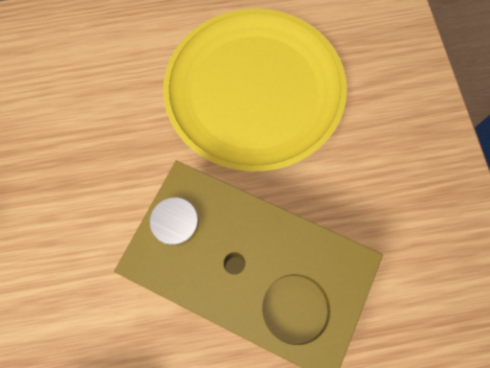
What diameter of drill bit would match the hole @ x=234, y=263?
About 1.2 cm.
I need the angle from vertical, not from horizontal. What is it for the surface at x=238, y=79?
About 90 deg.
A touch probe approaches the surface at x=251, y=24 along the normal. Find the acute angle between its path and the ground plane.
About 68 deg.
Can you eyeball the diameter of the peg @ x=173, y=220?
About 2.5 cm.
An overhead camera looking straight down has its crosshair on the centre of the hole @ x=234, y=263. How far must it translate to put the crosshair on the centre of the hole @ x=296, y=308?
About 4.0 cm.
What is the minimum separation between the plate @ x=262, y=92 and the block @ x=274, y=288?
About 2.0 cm.
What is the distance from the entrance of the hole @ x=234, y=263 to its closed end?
About 2.1 cm.
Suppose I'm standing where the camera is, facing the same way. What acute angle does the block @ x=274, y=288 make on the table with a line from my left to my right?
About 26 deg.
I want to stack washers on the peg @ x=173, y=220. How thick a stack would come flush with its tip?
About 0.8 cm.
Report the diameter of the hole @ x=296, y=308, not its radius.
About 3.6 cm.
